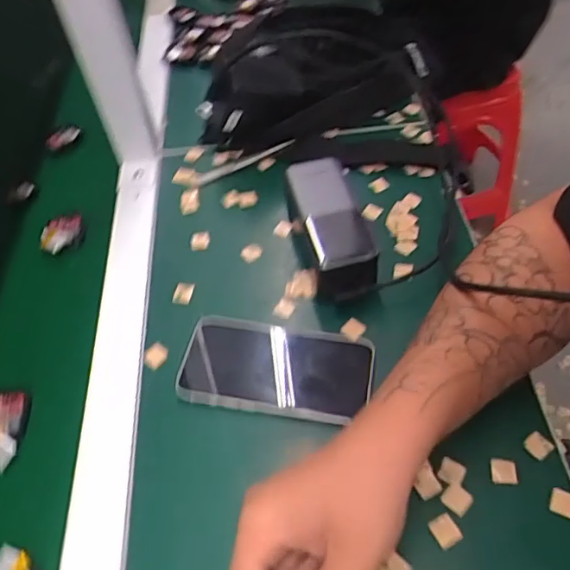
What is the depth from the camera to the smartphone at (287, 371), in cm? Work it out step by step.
Edge pixels: (183, 356), (371, 384)
Actual size across the line of sight ~ 14.7 cm
Size in the image = sqrt((371 - 183)**2 + (384 - 356)**2) = 190 px
Focal length ~ 570 px
Distance = focal length * actual size / size in the image = 570 * 14.7 / 190 = 44.1 cm
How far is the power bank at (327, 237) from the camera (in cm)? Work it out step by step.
Edge pixels: (306, 161), (350, 293)
Actual size across the line of sight ~ 12.1 cm
Size in the image = sqrt((350 - 306)**2 + (293 - 161)**2) = 139 px
Distance = focal length * actual size / size in the image = 570 * 12.1 / 139 = 49.6 cm
